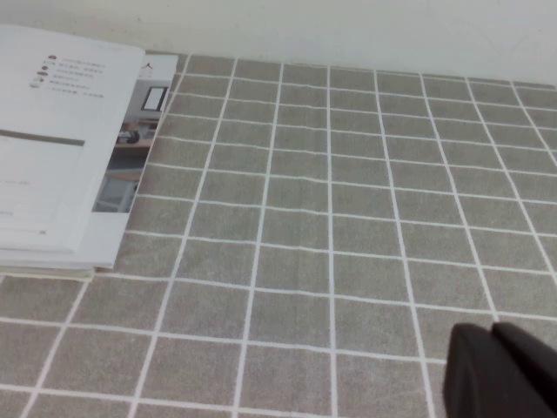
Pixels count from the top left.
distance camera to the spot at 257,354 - 0.28 meters
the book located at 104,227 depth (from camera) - 0.33 meters
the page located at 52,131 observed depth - 0.40 meters
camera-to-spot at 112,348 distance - 0.28 meters
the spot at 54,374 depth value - 0.27 meters
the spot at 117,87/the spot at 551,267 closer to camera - the spot at 551,267
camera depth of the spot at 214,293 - 0.31 meters
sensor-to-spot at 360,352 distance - 0.29 meters
